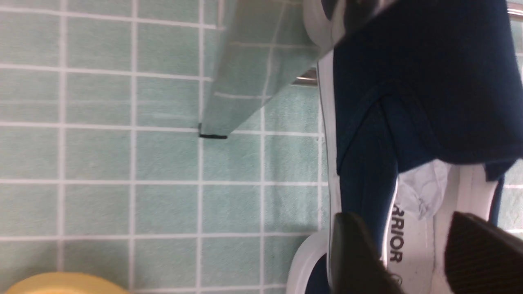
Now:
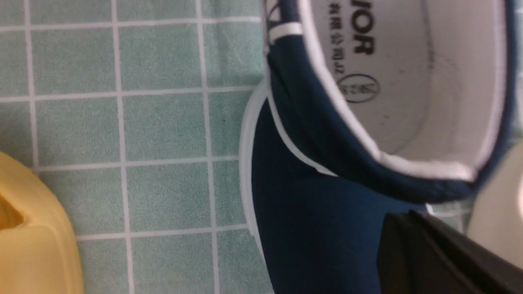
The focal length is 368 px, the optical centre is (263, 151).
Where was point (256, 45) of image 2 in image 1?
[301, 202]
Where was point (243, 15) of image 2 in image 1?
[294, 181]
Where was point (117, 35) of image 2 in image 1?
[201, 191]
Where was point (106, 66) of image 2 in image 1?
[191, 214]
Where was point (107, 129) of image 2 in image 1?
[188, 262]
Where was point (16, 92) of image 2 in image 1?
[120, 231]
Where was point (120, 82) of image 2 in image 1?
[200, 227]
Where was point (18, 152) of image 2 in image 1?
[117, 278]
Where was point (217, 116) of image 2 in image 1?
[269, 254]
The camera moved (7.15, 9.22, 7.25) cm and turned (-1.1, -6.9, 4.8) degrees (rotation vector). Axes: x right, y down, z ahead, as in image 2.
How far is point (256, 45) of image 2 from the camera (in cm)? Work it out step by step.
Same point in image 1: (301, 202)
Lens distortion: small
With the camera's turn undone = (301, 202) rotated by (1.1, 6.9, -4.8) degrees = (350, 191)
Parallax in y = 191 - 45 = 146 px
Pixels from centre = 191 - 151 = 40 px
Depth = (focal length * move down - pixels from centre * move ahead) / parallax = (368 * 9.22 - 40 * 7.25) / 146 = (3392.96 - 290) / 146 = 3102.96 / 146 = 21.3 cm
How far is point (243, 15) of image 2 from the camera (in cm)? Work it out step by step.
Same point in image 1: (294, 181)
Lens distortion: small
With the camera's turn undone = (294, 181) rotated by (1.1, 6.9, -4.8) degrees = (341, 170)
Parallax in y = 170 - 15 = 155 px
Pixels from centre = 170 - 151 = 19 px
Depth = (focal length * move down - pixels from centre * move ahead) / parallax = (368 * 9.22 - 19 * 7.25) / 155 = (3392.96 - 137.75) / 155 = 3255.21 / 155 = 21.0 cm
